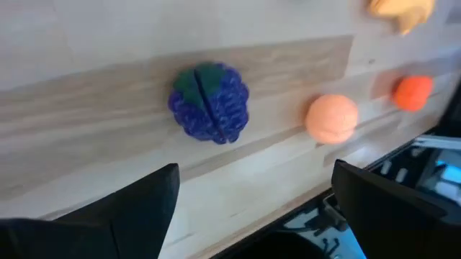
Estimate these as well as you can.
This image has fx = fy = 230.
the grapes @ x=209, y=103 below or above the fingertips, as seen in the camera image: above
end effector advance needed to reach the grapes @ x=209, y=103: 0.03 metres
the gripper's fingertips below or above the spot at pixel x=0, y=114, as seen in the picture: below
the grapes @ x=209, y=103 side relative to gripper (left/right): left
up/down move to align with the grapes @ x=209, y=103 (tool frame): up 0.03 metres
